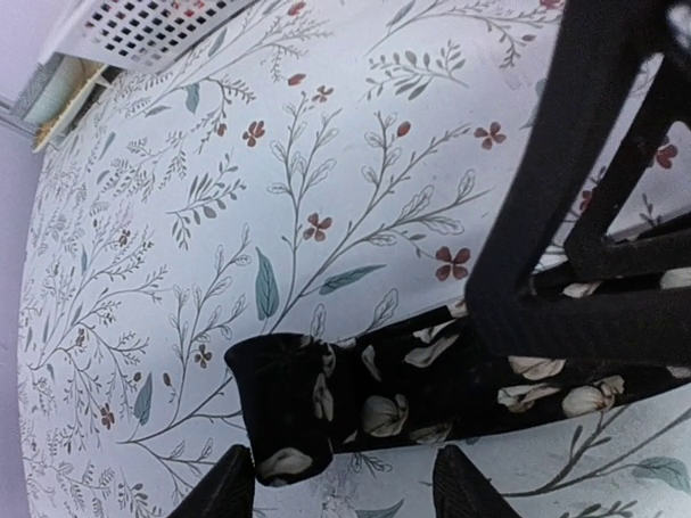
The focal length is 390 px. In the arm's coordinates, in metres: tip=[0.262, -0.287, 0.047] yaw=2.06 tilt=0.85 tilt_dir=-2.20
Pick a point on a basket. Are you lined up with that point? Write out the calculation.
Basket: pixel (132, 34)
Going straight down, the gripper lands at: (392, 443)
Offset right in the image ≈ -0.172 m
Offset up in the image ≈ 0.259 m
Image right, in the arm's axes = (cos(yaw), sin(yaw)) = (cos(2.06), sin(2.06)) = (-0.470, 0.883)
Image up, in the arm's axes = (-sin(yaw), cos(yaw)) = (-0.883, -0.470)
Move = offset right · image right + offset up · image up = -0.172 · (-0.470, 0.883) + 0.259 · (-0.883, -0.470) = (-0.148, -0.274) m
Goal = tip + move = (0.262, -0.287) + (-0.148, -0.274) = (0.114, -0.561) m
Length of the move = √((-0.148)² + (-0.274)²) = 0.311 m
Lined up (within 0.02 m)? 0.311 ≥ 0.02, so no
